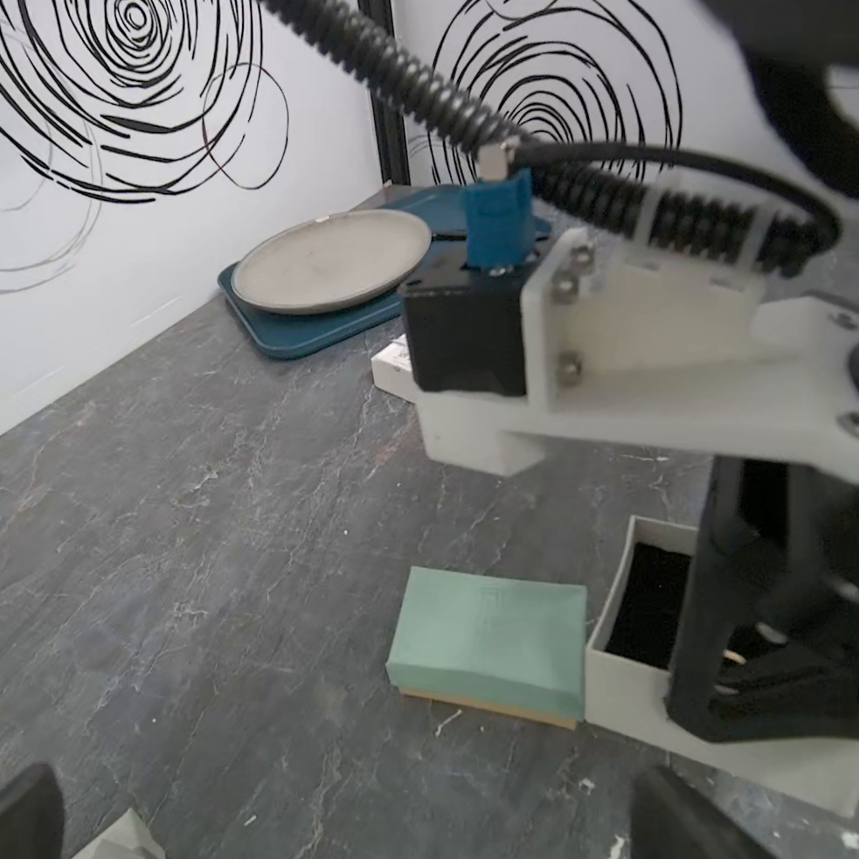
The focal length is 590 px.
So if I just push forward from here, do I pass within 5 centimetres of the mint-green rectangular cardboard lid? no
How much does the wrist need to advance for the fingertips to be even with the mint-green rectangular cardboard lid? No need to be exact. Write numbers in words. thirteen centimetres
